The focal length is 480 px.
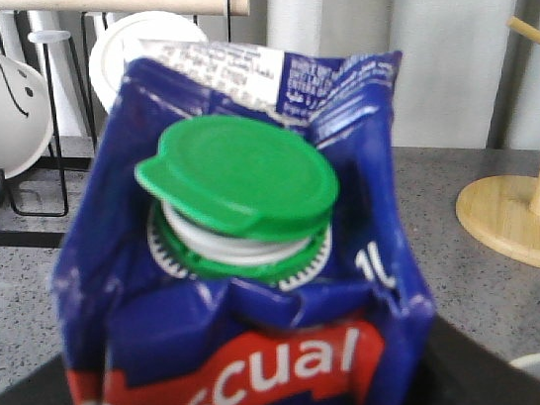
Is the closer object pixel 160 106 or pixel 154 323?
pixel 154 323

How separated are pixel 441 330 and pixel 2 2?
0.379m

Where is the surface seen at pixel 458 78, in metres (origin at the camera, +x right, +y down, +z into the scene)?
(0.195, -0.128, 0.497)

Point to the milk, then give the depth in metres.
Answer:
(245, 292), 0.067 metres

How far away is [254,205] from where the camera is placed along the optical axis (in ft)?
0.240

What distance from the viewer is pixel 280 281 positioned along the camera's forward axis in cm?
7.6

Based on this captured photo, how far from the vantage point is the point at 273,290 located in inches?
2.66

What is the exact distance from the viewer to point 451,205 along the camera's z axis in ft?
1.430

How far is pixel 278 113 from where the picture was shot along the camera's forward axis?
0.332ft

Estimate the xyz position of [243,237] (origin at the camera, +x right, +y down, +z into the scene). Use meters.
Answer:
(-0.004, 0.005, 0.072)

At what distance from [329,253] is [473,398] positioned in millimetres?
29

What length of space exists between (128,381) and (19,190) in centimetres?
43.7

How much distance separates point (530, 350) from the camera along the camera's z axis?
0.964ft

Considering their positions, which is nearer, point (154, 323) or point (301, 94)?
point (154, 323)

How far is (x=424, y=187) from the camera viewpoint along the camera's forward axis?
1.523 feet

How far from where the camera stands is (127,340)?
0.063 meters

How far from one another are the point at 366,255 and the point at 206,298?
0.085ft

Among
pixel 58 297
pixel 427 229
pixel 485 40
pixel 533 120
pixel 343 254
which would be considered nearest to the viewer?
pixel 58 297
